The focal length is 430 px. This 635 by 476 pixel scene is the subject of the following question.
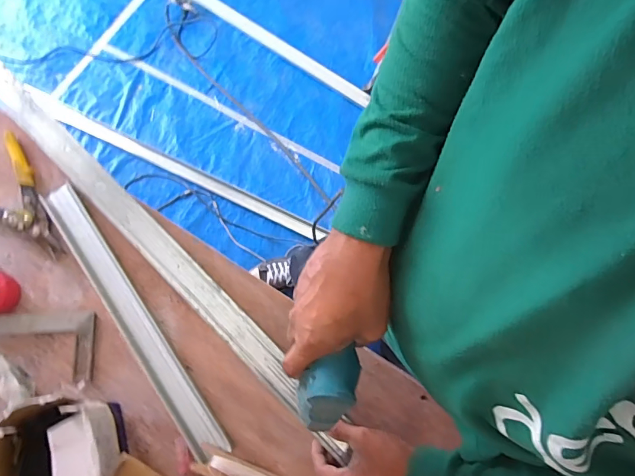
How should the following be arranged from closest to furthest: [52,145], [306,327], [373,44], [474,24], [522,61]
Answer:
[522,61], [474,24], [306,327], [52,145], [373,44]

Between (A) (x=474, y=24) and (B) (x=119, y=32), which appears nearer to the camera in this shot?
(A) (x=474, y=24)

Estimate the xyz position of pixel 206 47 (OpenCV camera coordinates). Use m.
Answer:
(-0.404, -0.692, 1.563)

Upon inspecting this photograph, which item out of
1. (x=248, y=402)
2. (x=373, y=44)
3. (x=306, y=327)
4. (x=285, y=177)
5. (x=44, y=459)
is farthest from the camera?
(x=373, y=44)

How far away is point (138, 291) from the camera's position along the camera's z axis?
0.64m

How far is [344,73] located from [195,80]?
0.53 m

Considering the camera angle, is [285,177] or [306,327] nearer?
[306,327]

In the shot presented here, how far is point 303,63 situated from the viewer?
1.54m

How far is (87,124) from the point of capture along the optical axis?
4.724 ft

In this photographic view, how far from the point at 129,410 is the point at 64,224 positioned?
302mm

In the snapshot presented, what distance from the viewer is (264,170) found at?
4.714 feet

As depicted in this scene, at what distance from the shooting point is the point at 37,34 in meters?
1.53

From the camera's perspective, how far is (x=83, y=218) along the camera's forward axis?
662mm

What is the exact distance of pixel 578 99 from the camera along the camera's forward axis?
0.19m

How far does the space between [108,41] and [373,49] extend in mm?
955

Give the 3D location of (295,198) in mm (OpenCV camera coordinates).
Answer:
(-76, -129, 1421)

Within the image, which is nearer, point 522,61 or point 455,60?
point 522,61

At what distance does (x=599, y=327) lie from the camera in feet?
0.69

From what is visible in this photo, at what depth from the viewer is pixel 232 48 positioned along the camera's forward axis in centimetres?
157.0

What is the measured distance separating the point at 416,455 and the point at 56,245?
58.8cm

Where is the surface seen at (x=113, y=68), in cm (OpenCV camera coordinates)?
(-72.7, -60.3, 151.0)

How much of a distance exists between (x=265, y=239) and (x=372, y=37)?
0.85 meters

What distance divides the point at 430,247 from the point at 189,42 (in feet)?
5.04
